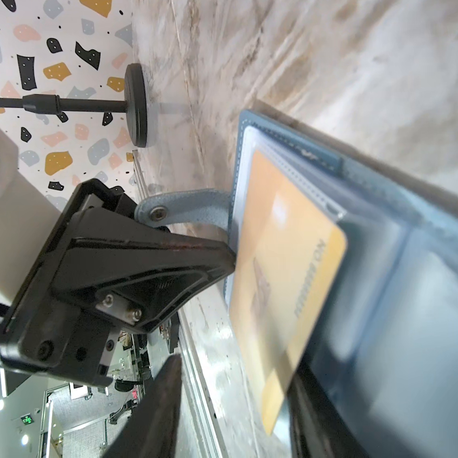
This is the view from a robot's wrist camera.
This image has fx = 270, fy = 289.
the gold card left-right relation to gripper: Right
fingers-to-gold card vertical offset, tool frame: Up 2 inches
